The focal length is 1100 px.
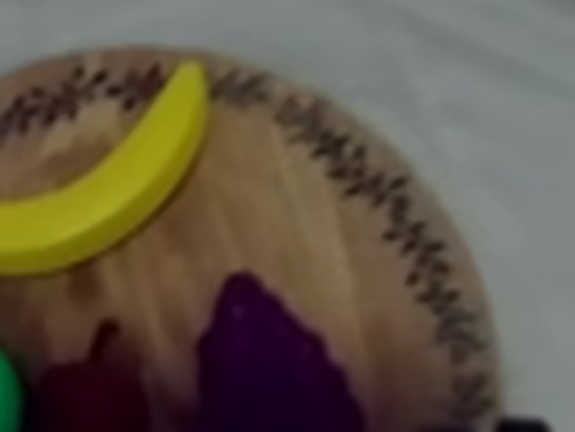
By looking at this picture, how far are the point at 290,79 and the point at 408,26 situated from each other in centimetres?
7.0

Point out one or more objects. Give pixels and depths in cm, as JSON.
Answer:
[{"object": "grapes", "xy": [273, 402], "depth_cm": 43.5}]

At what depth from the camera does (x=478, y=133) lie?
1.695 ft

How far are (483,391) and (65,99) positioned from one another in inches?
9.04

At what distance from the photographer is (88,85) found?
19.72 inches

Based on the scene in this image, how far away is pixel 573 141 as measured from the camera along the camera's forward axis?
520 mm

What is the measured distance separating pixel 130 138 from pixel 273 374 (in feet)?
0.383

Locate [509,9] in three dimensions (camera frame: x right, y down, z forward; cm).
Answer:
(11.2, -10.6, 54.5)

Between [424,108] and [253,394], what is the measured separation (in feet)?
0.551

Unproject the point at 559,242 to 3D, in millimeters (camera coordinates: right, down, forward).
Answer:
(127, 13, 500)

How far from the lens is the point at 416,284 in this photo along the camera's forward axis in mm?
477

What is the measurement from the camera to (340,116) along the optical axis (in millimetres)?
504

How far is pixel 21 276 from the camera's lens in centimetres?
47.1

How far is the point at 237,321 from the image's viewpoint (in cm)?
44.8

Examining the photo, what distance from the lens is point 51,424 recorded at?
0.415m
